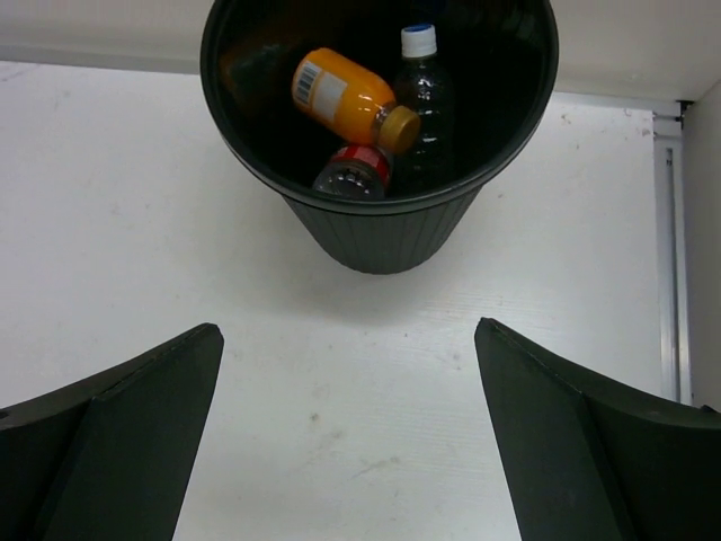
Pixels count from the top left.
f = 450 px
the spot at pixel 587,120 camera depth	56 cm
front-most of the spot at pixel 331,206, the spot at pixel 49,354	the spot at pixel 331,206
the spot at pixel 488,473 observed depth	46 cm
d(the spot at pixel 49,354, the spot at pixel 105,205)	19 cm
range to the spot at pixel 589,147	55 cm
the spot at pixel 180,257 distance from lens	54 cm
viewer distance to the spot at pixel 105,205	57 cm
